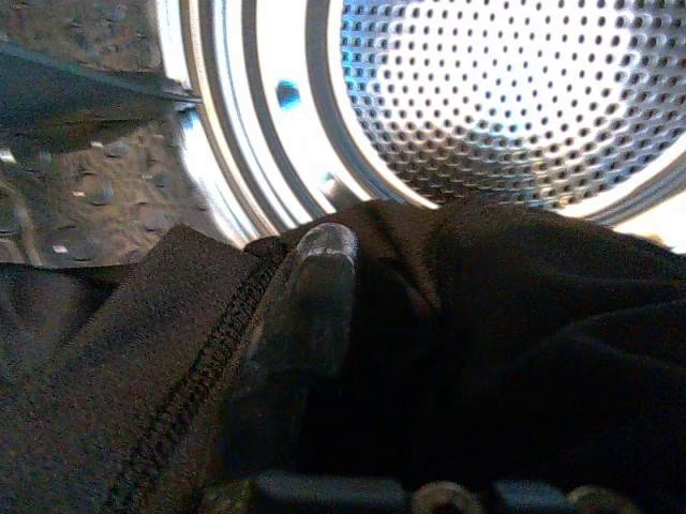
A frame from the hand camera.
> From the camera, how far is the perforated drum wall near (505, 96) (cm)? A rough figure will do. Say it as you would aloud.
Thirty-nine centimetres.
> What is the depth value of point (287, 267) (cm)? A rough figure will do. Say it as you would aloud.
Nine centimetres.
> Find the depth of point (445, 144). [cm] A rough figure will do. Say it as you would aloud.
Forty-two centimetres.
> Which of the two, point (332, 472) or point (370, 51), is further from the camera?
Point (370, 51).
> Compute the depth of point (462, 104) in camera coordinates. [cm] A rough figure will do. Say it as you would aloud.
Forty centimetres.
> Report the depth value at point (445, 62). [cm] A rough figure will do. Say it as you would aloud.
Forty centimetres.
